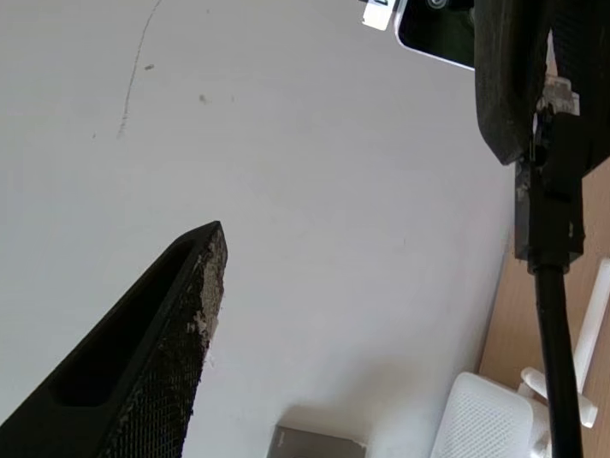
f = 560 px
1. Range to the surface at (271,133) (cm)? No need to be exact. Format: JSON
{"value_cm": 52}
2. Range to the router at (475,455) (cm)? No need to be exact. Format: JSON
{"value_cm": 46}
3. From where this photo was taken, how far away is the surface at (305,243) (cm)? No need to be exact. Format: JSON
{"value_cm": 52}
